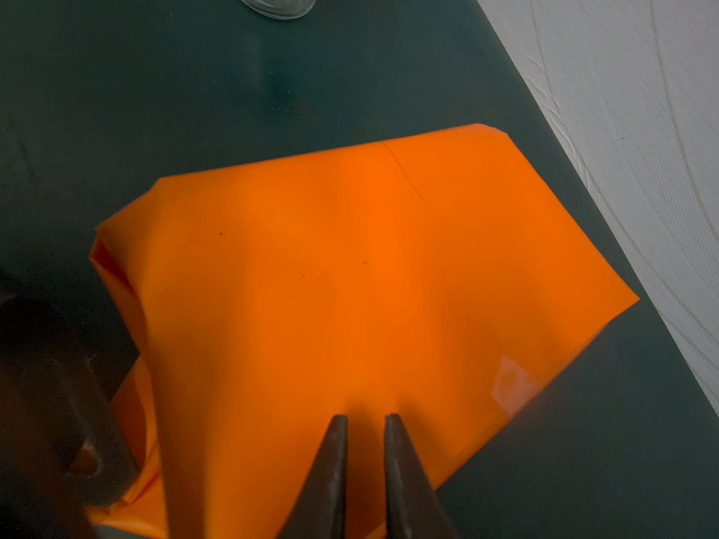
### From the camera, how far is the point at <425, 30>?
36.6 cm

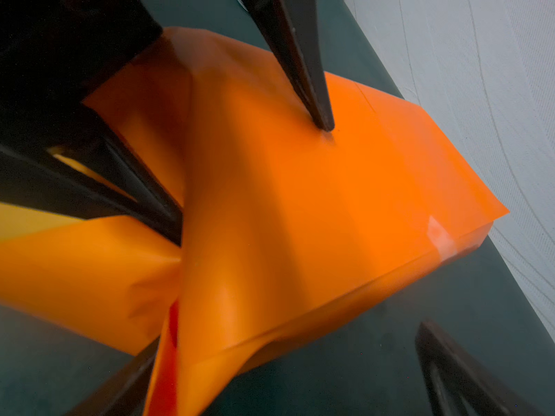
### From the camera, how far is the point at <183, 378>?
6.3 cm

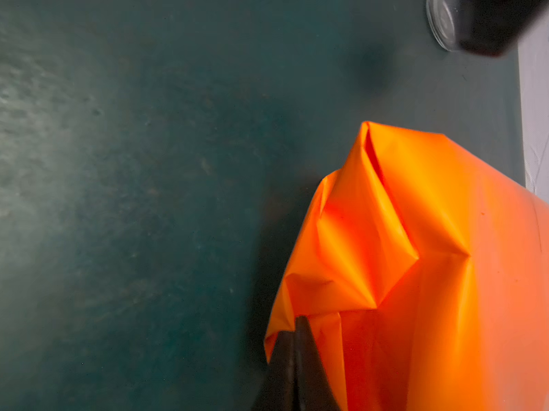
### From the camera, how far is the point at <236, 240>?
13.0 cm

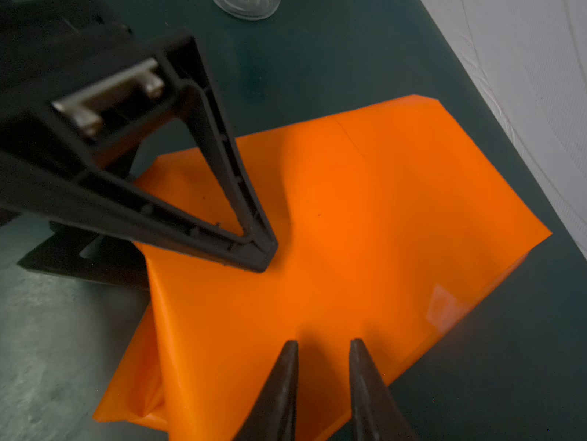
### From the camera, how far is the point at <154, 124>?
8.8 cm

